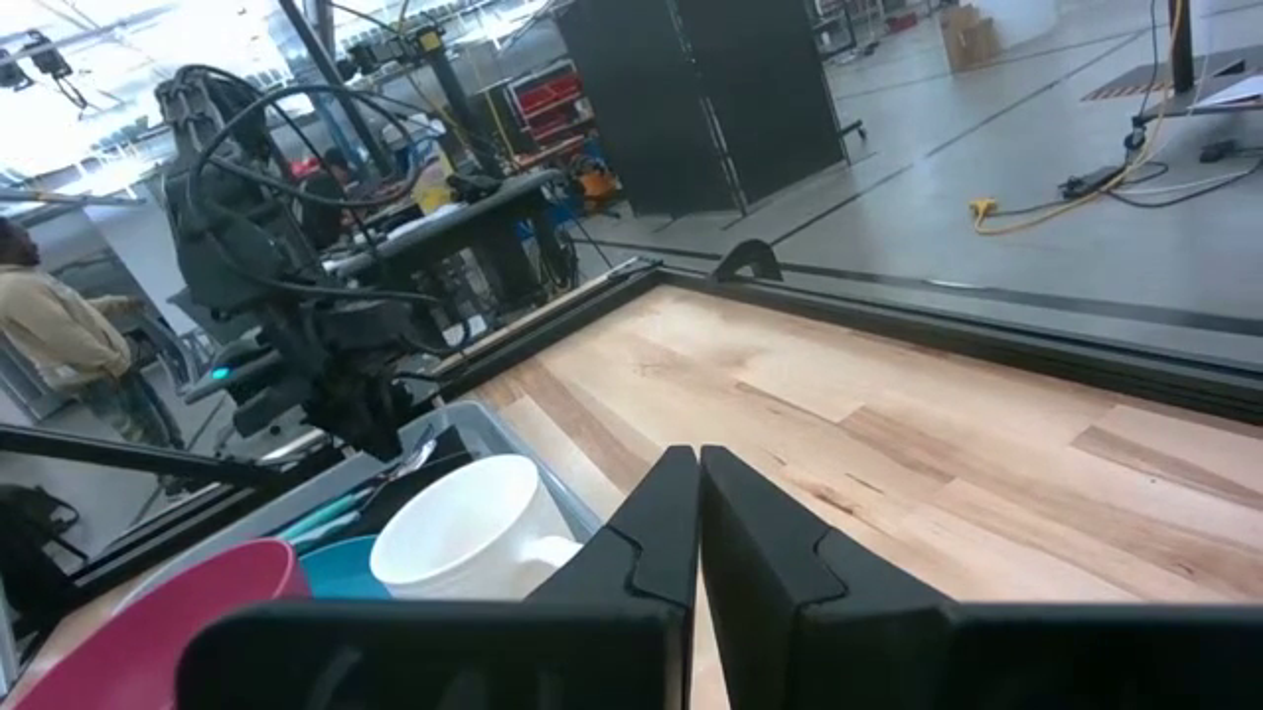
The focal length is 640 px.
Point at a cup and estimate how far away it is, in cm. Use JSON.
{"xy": [476, 541], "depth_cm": 27.1}
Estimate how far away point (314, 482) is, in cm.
62.9
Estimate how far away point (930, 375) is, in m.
0.415
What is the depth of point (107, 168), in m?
3.725
